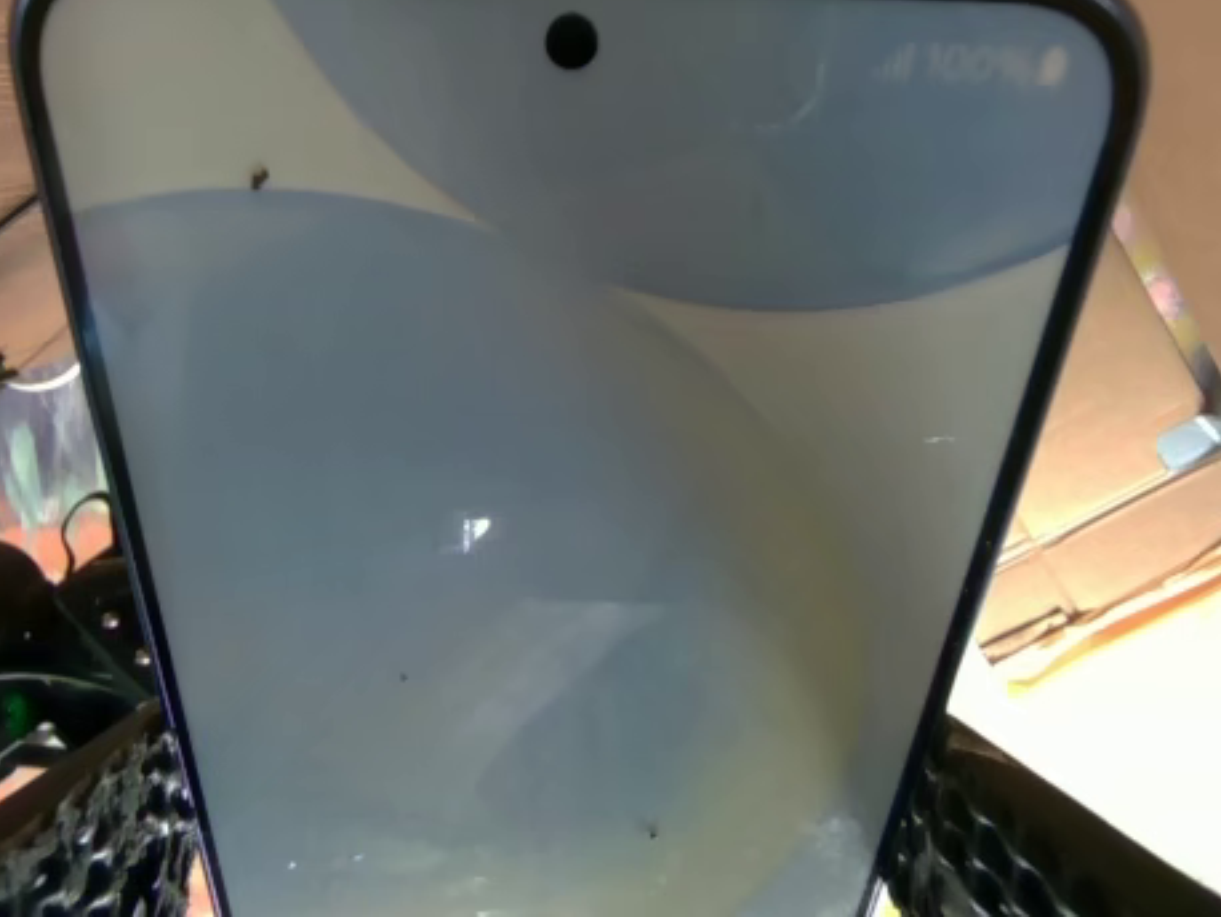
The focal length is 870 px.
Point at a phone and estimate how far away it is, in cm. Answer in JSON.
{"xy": [574, 251], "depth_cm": 6.4}
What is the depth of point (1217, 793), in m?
1.03
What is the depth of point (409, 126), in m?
0.06
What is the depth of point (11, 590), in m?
0.46
